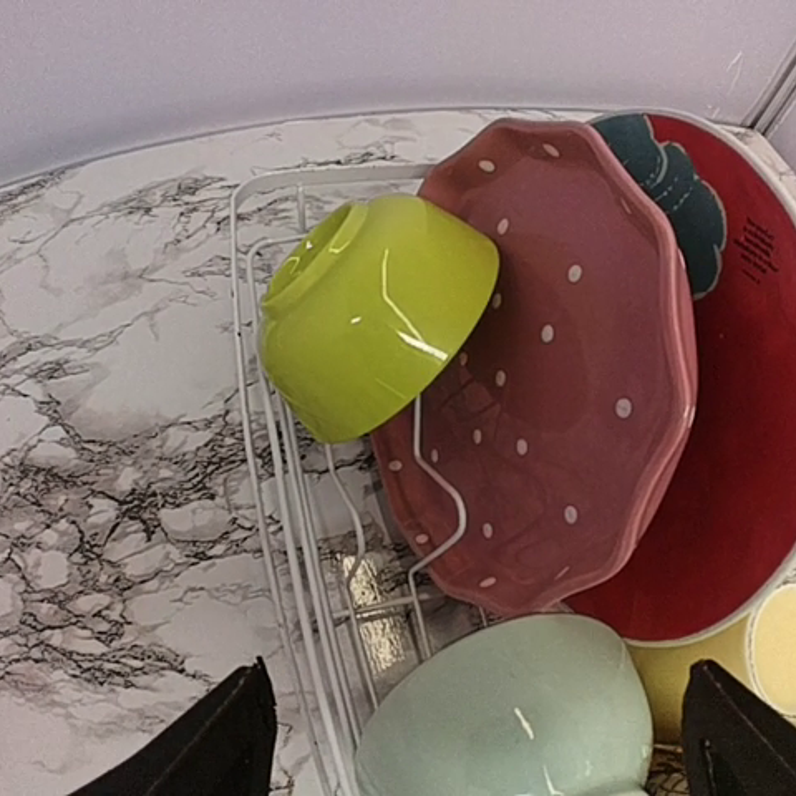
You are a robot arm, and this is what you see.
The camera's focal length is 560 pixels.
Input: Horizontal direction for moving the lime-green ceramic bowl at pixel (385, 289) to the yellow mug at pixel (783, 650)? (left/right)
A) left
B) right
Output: B
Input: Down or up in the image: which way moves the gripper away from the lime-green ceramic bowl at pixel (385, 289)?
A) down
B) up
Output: A
